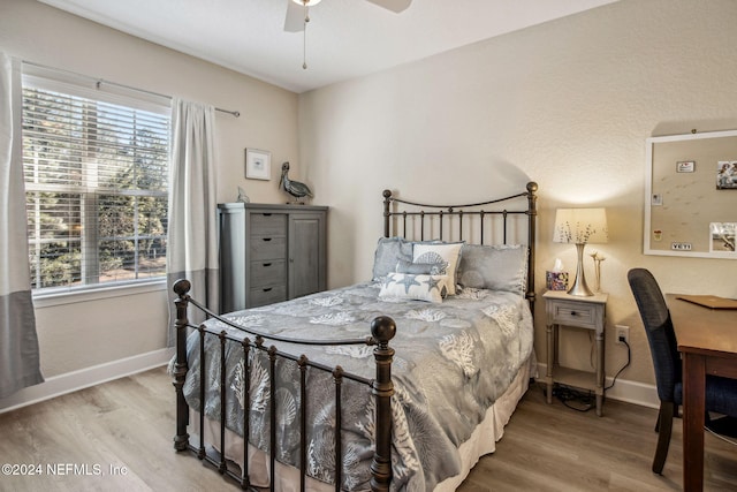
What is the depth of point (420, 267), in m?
2.75
